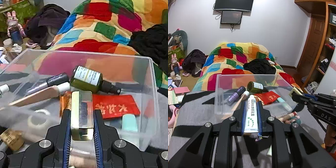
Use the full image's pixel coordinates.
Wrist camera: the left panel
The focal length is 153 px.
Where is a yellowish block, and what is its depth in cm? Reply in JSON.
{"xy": [82, 115], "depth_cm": 11.3}
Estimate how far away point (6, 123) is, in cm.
22.3
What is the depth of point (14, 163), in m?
0.07
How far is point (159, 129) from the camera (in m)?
0.13
